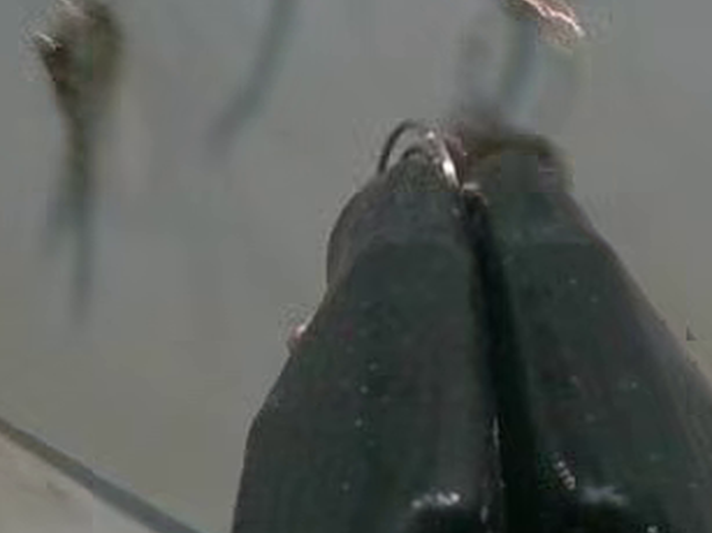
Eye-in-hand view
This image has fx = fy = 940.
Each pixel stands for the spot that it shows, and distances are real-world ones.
(1) How long would a straight line from point column 534, row 330 to point column 68, row 28 be?
Solution: ~227 mm
(2) Does point column 114, row 429 lie farther from the camera than point column 534, row 330?
Solution: yes
(3) Give me the range from the camera to point column 311, row 86.
Solution: ~218 mm
(4) Where along the depth axis is point column 360, row 1, counting from the camera?
Solution: ~205 mm
(5) What's the range from the camera to point column 703, row 209?
Solution: ~175 mm
(6) i need the depth for point column 309, row 5
Solution: ~213 mm
(7) Could you tell me how far apart point column 703, row 209 and point column 309, row 5 really are?
Solution: ~98 mm
(8) What depth would a depth sensor at the camera report for point column 68, row 28?
Solution: ~262 mm
